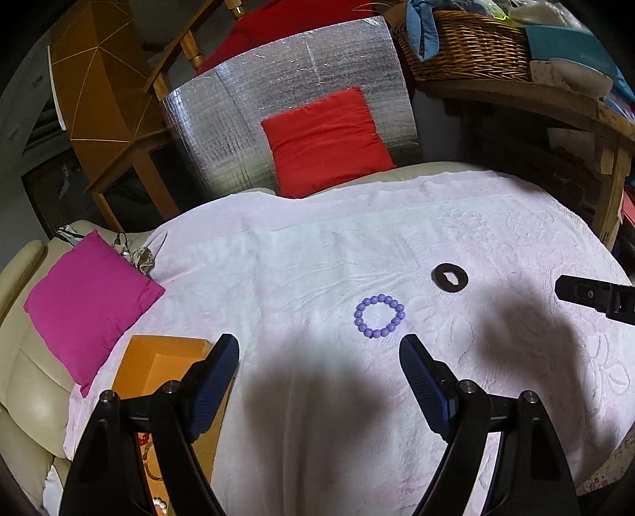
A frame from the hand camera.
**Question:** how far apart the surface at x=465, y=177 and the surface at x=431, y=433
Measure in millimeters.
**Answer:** around 552 mm

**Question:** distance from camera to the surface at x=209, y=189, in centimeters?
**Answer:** around 102.6 cm

